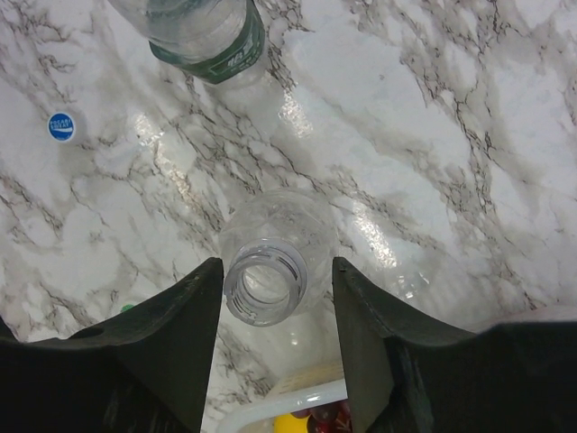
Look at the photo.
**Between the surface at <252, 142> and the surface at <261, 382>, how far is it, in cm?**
Roughly 23.7 centimeters.

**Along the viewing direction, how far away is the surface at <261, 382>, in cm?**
That's 35.6 centimeters.

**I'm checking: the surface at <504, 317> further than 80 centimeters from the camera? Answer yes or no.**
No

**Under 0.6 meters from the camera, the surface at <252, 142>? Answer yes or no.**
Yes

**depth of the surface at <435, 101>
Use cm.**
Depth: 30.9 centimeters.

